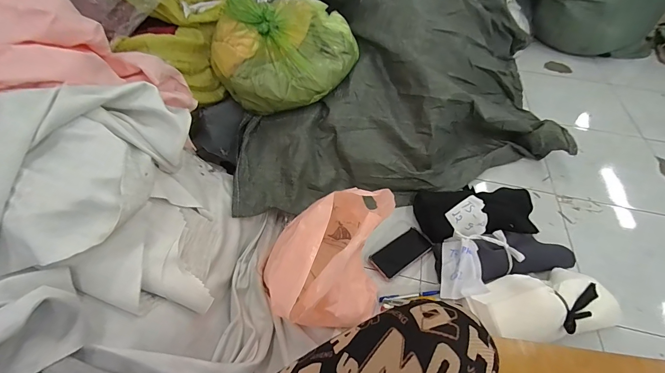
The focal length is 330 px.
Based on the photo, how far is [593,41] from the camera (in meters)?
1.620

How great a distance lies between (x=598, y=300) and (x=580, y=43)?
1.485m

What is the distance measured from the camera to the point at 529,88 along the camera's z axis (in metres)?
1.642

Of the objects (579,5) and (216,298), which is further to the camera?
(579,5)

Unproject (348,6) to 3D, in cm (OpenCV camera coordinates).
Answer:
(4.6, -51.2, 95.1)

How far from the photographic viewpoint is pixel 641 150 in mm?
1194

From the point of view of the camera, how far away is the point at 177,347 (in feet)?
1.839

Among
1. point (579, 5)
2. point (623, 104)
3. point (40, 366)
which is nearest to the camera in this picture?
point (40, 366)

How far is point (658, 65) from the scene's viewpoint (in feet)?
5.932

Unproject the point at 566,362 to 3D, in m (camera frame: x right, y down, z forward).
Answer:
(0.345, 0.261, 0.493)

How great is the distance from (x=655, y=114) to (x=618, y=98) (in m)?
0.144

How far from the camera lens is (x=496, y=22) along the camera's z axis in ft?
3.577

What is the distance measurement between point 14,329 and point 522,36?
4.869 feet

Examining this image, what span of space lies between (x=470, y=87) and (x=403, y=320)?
935mm

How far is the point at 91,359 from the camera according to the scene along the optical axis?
475 millimetres

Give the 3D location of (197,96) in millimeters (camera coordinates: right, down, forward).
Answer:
(-343, -230, 847)

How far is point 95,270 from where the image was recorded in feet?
1.618

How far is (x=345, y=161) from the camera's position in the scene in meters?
0.918

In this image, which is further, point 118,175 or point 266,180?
point 266,180

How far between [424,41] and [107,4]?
2.431 ft

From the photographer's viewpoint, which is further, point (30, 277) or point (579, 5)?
point (579, 5)

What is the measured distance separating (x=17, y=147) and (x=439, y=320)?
1.852 ft

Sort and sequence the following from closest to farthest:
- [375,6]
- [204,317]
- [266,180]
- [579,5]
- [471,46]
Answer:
[204,317] < [266,180] < [375,6] < [471,46] < [579,5]
